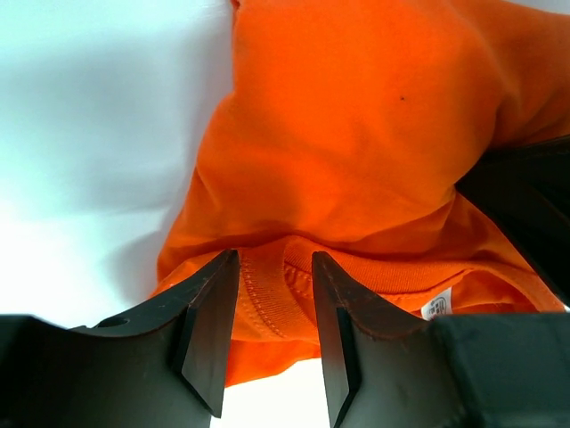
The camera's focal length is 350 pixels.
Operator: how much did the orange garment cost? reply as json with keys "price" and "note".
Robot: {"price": null, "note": "can't tell the price from the photo"}
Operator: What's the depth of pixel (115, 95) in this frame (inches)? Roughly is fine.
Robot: 5 inches
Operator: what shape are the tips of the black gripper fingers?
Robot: tapered and wedge-like
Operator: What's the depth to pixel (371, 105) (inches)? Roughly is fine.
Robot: 5 inches
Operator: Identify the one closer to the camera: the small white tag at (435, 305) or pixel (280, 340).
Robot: pixel (280, 340)
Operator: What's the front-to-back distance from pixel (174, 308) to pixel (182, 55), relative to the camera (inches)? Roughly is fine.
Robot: 2 inches
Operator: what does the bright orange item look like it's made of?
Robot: soft fabric
